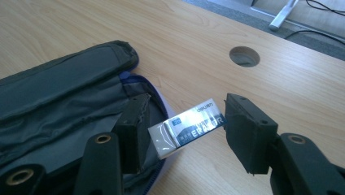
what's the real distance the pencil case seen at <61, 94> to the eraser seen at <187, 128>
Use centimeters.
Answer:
Best guess: 18.2 centimeters.
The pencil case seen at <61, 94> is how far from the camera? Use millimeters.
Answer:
It's roughly 207 millimeters from the lens.
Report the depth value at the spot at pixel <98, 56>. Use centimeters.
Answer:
25.2 centimeters, roughly.
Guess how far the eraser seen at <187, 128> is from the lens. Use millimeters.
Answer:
90 millimeters.
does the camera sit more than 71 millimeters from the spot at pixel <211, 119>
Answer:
Yes.
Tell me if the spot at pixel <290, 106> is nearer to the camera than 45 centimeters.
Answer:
Yes.
